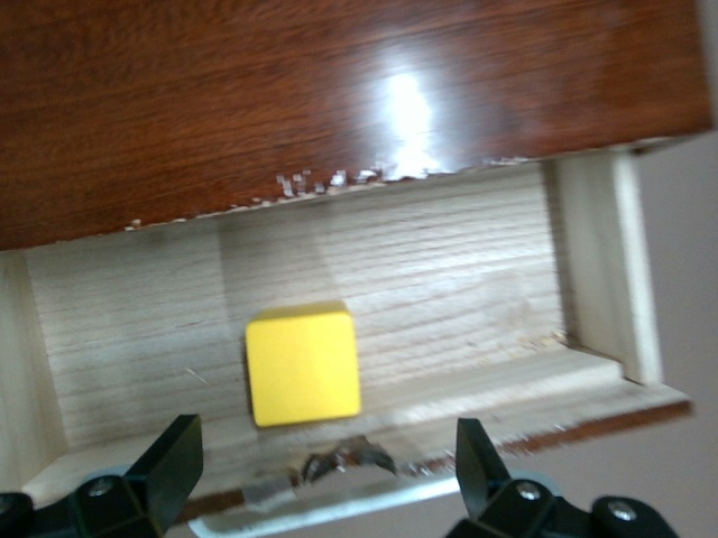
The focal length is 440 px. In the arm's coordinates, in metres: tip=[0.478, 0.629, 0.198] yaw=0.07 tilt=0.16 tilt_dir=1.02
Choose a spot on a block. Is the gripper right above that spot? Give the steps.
Block: pixel (302, 364)
Going straight down, the gripper lands at: (330, 401)
Gap right in the image ≈ -0.013 m
Gap up in the image ≈ 0.017 m
Image right, in the arm's axes = (cos(yaw), sin(yaw)) = (cos(0.07), sin(0.07)) = (0.998, 0.070)
Image up, in the arm's axes = (-sin(yaw), cos(yaw)) = (-0.070, 0.998)
Move = gap right * image right + gap up * image up = -0.013 * (0.998, 0.070) + 0.017 * (-0.070, 0.998) = (-0.014, 0.016) m
Target = tip + move = (0.478, 0.629) + (-0.014, 0.016) = (0.464, 0.645) m
Distance to move = sqrt((-0.014)^2 + 0.016^2) = 0.021 m
Lined up (within 0.02 m)? 0.021 >= 0.02, so no
